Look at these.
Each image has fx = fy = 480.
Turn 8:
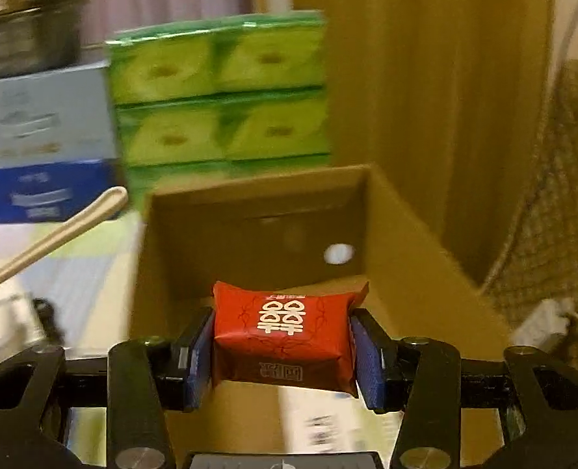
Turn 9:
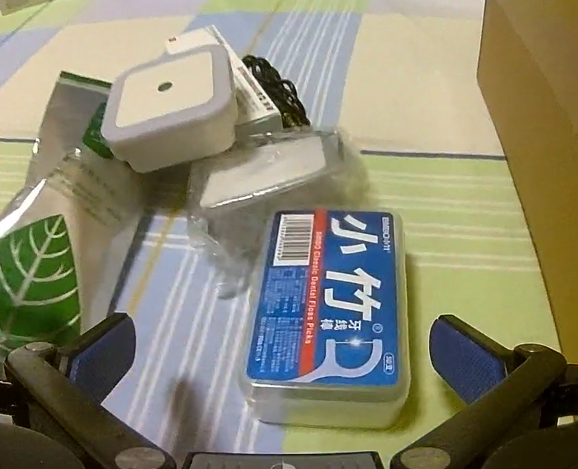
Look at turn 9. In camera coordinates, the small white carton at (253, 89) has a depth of 26.0 centimetres.
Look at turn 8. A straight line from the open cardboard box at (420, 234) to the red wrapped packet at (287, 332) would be 24.9 centimetres long.
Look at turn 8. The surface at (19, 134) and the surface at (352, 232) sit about 45.4 centimetres from each other.
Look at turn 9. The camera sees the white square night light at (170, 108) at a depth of 21.3 centimetres.
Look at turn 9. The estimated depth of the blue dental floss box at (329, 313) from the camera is 16.2 centimetres.
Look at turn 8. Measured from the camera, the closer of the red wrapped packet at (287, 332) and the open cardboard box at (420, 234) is the red wrapped packet.
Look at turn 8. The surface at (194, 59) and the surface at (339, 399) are 40.9 centimetres apart.
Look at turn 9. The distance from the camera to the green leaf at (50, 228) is 18.9 centimetres.
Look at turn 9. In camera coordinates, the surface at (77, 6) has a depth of 44.5 centimetres.
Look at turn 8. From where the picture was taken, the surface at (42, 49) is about 53.4 centimetres away.
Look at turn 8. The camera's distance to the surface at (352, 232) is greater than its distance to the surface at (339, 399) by 16.7 centimetres.
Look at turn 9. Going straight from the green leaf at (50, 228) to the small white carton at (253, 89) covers 13.3 centimetres.
